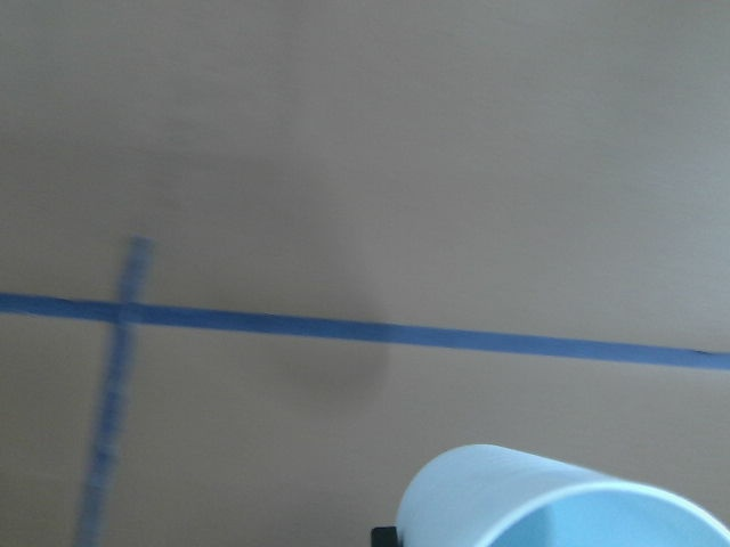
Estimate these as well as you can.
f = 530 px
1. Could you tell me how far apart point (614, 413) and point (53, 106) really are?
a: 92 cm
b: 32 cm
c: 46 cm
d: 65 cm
b: 32 cm
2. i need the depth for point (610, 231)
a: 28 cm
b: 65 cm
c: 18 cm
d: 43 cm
a: 28 cm
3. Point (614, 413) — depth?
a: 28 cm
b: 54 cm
a: 28 cm
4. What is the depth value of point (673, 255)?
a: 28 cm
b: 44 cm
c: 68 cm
a: 28 cm
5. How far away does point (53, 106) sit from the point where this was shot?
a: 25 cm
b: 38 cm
a: 25 cm
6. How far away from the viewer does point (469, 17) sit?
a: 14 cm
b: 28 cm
b: 28 cm
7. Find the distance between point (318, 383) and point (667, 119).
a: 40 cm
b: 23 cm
b: 23 cm
